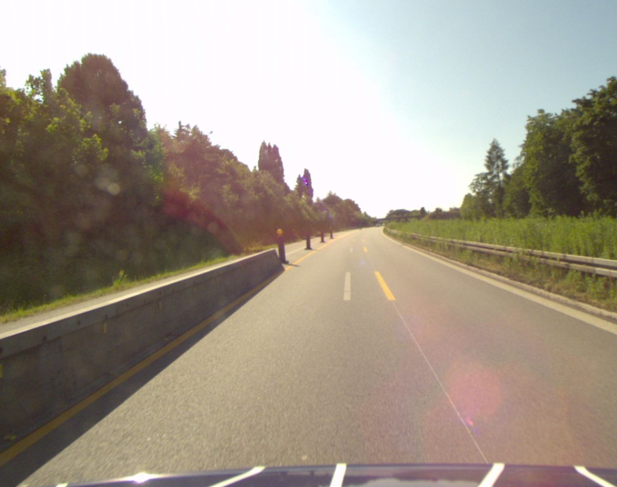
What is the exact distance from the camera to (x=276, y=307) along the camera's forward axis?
9996 millimetres

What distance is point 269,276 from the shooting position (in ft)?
51.2

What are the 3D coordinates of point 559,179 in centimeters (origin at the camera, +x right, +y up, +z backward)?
(2351, 597, -4147)

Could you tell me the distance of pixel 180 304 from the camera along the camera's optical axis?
24.7ft

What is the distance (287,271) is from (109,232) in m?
10.7

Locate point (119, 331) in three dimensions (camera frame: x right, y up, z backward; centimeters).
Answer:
(-210, -99, -547)

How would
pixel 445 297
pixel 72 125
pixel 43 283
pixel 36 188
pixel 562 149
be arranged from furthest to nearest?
pixel 562 149, pixel 72 125, pixel 36 188, pixel 43 283, pixel 445 297

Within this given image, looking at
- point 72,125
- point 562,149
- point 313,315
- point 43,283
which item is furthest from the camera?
point 562,149

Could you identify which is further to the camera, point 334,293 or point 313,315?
point 334,293

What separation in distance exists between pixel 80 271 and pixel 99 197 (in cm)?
504

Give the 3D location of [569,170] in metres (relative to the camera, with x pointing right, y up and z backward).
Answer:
(24.42, 6.75, -41.37)

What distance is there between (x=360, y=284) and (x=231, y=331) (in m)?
5.95

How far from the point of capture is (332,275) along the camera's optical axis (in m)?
15.5

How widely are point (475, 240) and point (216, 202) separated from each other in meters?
29.6

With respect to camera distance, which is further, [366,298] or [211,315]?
[366,298]

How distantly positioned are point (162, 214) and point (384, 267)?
17.9m

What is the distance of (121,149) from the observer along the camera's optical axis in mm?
26645

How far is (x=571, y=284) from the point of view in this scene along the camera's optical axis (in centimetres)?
886

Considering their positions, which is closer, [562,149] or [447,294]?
[447,294]

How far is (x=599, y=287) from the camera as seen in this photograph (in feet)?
28.5

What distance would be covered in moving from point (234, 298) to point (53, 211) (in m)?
12.1

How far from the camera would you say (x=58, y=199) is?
2056 cm

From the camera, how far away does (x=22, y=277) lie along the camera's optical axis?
1518cm
